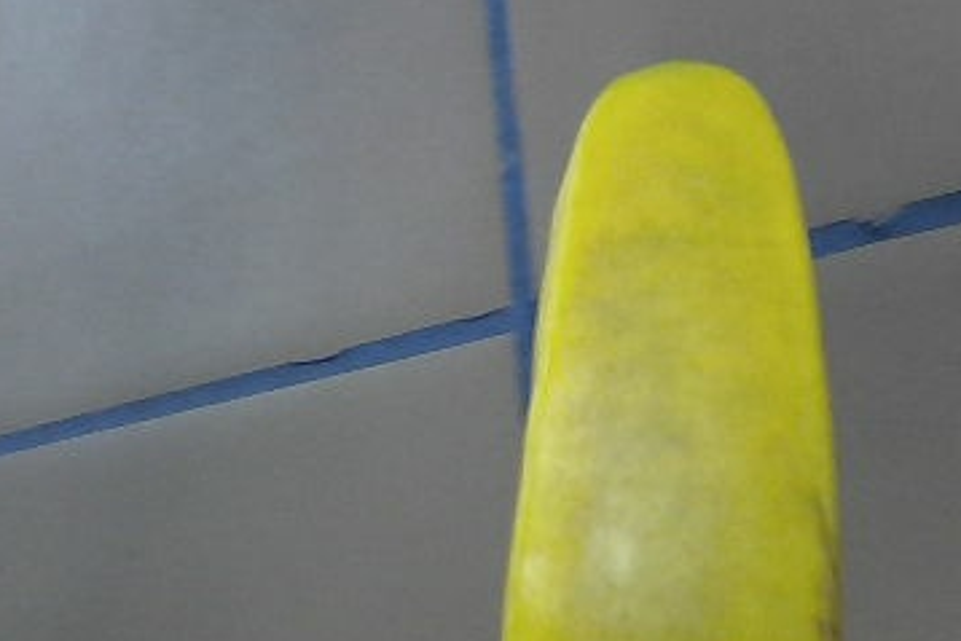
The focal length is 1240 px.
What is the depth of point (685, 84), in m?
0.163
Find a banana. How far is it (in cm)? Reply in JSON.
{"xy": [672, 623], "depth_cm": 12.3}
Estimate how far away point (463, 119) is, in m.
0.482
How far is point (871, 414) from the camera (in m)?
0.379
